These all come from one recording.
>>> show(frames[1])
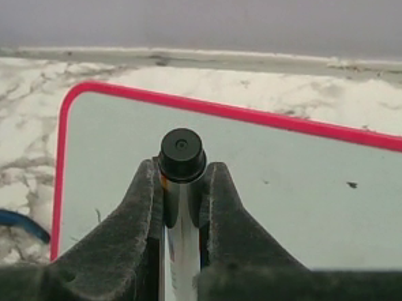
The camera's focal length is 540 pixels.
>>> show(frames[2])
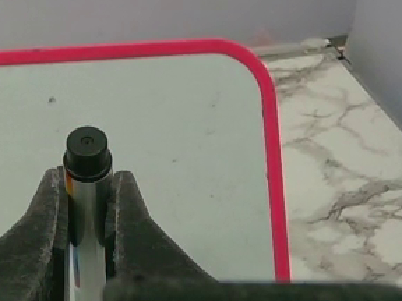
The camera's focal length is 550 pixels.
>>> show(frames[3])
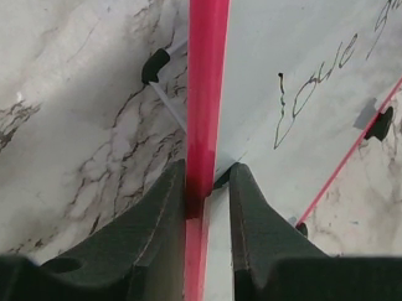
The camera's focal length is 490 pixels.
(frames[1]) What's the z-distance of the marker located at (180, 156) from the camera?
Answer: 0.114 m.
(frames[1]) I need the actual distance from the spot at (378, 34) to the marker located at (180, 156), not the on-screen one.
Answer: 0.563 m.
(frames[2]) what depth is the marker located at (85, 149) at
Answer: 0.113 m.
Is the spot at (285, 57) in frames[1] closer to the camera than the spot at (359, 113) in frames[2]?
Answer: No.
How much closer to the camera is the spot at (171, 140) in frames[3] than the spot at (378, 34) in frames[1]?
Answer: 0.287 m.
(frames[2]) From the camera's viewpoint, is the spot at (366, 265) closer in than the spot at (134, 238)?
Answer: No.
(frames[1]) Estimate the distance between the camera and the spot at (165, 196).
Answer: 0.124 m.
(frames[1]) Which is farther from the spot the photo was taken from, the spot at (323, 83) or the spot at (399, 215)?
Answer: The spot at (323, 83).
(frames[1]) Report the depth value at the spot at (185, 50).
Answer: 0.756 m.
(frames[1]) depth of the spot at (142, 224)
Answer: 0.099 m.
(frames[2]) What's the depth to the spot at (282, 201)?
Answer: 0.222 m.
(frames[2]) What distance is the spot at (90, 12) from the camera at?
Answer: 0.595 m.
